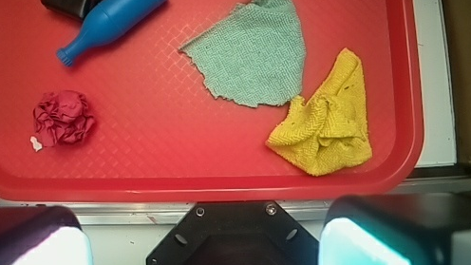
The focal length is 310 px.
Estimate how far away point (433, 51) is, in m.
0.280
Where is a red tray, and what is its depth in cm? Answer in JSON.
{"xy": [191, 156], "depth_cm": 27.6}
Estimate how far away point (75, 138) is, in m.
0.267
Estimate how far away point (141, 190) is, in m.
0.263
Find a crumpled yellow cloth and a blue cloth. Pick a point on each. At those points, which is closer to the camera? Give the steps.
Crumpled yellow cloth: pixel (328, 118), depth ≈ 24.4 cm
Blue cloth: pixel (254, 48), depth ≈ 27.1 cm
Comparison: 24.4 < 27.1
Closer: crumpled yellow cloth
